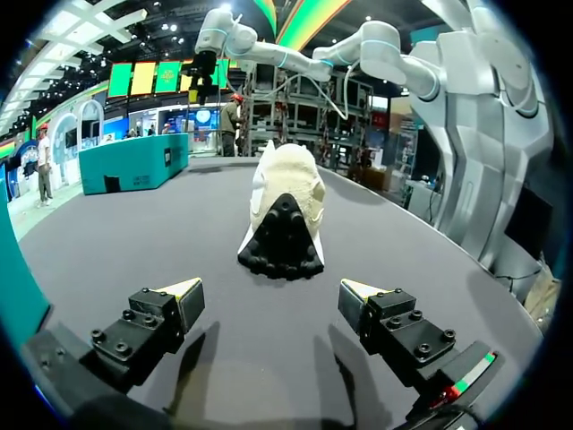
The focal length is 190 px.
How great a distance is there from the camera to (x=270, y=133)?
232.5 cm

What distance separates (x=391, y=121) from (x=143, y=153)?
14.397 ft

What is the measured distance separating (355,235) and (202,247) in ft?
0.720

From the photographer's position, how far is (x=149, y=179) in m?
0.398

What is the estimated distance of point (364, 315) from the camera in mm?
72

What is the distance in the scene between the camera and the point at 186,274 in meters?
0.170

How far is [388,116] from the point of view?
327.1 cm

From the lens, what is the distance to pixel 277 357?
103 millimetres

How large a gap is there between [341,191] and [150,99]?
6.261m

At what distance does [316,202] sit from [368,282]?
104 mm

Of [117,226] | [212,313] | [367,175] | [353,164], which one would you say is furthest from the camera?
[367,175]

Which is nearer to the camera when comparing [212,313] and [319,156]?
[212,313]

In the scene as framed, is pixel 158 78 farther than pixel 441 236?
Yes

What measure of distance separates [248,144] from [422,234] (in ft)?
7.816

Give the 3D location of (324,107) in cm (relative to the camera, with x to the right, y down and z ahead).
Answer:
(59.9, -146.6, 226.4)

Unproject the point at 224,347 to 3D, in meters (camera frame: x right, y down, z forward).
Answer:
(-0.040, 0.094, 0.106)

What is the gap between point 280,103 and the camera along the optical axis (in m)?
2.163

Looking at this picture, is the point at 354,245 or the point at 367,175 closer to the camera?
the point at 354,245

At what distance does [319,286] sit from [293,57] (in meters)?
0.816

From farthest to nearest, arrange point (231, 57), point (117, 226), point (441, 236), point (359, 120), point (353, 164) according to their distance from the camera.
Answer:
point (353, 164) > point (359, 120) > point (231, 57) > point (441, 236) > point (117, 226)

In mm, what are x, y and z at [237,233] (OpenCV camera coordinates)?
(-59, 26, 256)

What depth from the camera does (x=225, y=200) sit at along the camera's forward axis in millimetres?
369

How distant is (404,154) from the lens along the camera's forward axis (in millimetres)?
1887
